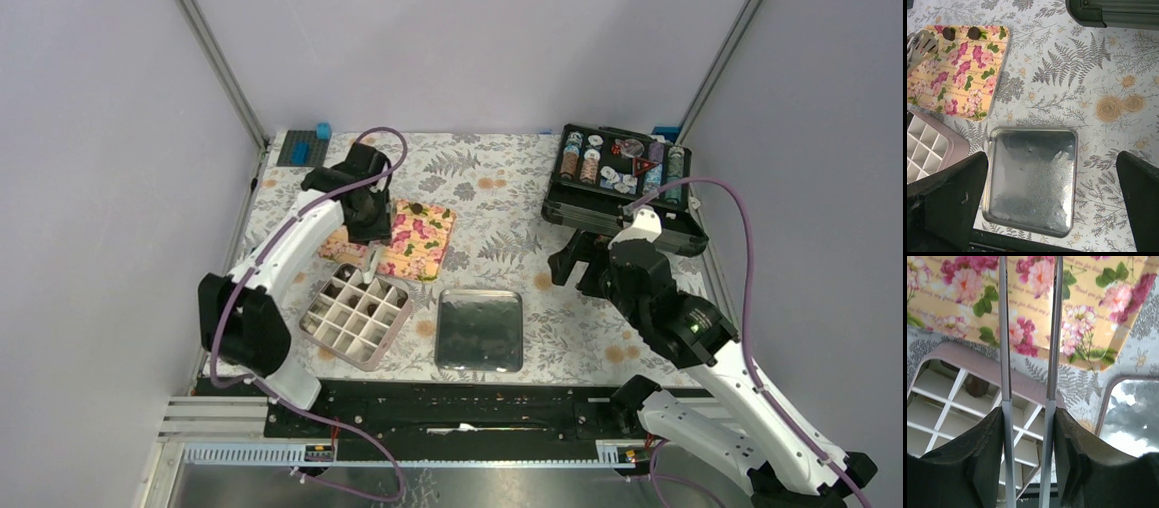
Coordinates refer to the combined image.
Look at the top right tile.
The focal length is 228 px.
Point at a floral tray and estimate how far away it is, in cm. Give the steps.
Position in the image: (959, 78)
Edge pixels: (943, 112), (967, 26)
Span in pixels = sqrt((967 - 943)^2 + (112 - 26)^2) = 89 px
Actual span ≈ 21.4 cm
Distance = focal length * actual span / span in pixels = 228 * 21.4 / 89 = 54.8 cm
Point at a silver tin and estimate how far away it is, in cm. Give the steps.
Position in the image: (1030, 178)
Edge pixels: (1025, 229), (1034, 127)
Span in pixels = sqrt((1034 - 1025)^2 + (229 - 127)^2) = 102 px
Actual span ≈ 18.8 cm
Distance = focal length * actual span / span in pixels = 228 * 18.8 / 102 = 42.0 cm
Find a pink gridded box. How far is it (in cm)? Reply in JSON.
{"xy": [954, 144], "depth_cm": 45.1}
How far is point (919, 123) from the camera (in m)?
0.503
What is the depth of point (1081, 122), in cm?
39.9
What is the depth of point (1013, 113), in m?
0.460
